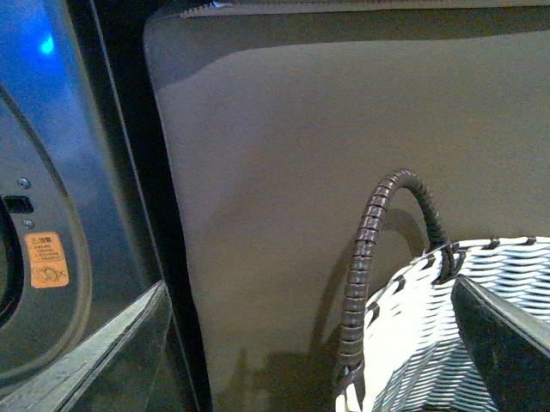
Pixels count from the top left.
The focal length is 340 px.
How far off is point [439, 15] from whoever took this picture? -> 207 mm or so.
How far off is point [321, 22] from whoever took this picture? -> 212 mm or so.
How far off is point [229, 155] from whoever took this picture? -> 257 mm or so.
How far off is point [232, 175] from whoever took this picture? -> 265 mm or so.
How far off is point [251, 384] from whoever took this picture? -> 378 mm or so.
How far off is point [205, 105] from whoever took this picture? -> 240 mm or so.
